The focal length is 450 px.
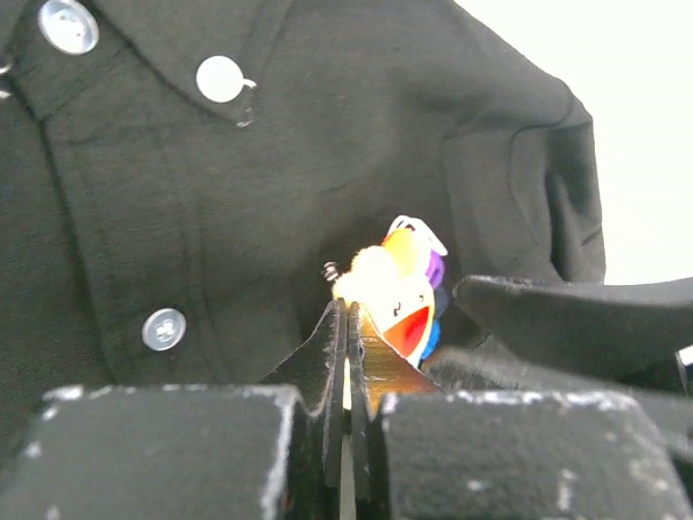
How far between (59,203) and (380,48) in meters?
0.12

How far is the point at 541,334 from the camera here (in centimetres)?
18.5

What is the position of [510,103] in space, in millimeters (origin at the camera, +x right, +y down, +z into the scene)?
(74, -71, 200)

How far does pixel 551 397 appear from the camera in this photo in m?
0.04

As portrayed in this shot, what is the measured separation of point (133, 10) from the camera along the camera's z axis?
0.362ft

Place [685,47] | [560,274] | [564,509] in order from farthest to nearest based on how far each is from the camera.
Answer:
[685,47] → [560,274] → [564,509]

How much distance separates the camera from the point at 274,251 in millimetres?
142

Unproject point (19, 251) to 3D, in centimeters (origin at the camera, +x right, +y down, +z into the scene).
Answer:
(-7.2, -0.2, 9.9)

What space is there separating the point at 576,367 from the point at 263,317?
133 mm

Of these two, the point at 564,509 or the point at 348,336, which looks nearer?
the point at 564,509

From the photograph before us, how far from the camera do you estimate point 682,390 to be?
0.16 meters

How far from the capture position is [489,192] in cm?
21.5

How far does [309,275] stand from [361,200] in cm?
3.5

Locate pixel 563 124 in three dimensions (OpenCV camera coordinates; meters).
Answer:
(0.106, -0.066, 0.215)

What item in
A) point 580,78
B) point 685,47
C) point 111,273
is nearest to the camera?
point 111,273

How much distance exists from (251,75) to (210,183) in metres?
0.03

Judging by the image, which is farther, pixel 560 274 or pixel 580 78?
pixel 580 78

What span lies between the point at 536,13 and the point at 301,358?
0.25 metres

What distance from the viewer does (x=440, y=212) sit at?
0.19 metres

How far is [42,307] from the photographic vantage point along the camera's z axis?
102mm

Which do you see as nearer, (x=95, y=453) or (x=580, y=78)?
(x=95, y=453)

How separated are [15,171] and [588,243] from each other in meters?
0.29

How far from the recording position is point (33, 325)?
101 mm
